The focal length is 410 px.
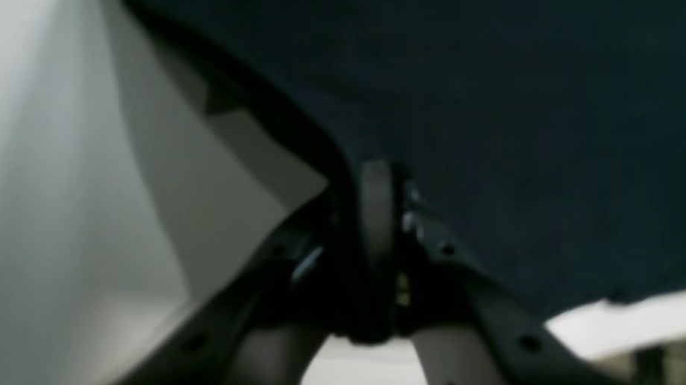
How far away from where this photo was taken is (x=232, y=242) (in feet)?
0.52

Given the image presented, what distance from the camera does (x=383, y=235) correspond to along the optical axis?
3.83 inches

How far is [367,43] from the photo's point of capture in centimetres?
16.0

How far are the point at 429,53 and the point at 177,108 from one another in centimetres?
10.2

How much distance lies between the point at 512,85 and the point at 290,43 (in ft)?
0.32

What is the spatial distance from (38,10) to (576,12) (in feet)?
0.72

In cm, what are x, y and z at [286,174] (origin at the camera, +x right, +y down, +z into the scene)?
(-2.2, -0.7, 16.5)

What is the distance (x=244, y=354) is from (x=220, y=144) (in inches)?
4.29

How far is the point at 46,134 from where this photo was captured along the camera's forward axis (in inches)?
5.75

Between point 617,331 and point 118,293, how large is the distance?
8.69 inches

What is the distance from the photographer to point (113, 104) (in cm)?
15.2

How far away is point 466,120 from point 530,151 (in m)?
0.03

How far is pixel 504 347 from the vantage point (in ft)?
0.20

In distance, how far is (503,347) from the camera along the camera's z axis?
0.06 m

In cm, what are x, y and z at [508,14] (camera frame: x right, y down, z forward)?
(7.3, -7.8, 17.5)

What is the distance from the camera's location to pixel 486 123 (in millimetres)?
171

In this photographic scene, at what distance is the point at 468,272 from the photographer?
0.08 meters

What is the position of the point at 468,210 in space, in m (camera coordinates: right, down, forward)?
(0.052, 0.008, 0.166)
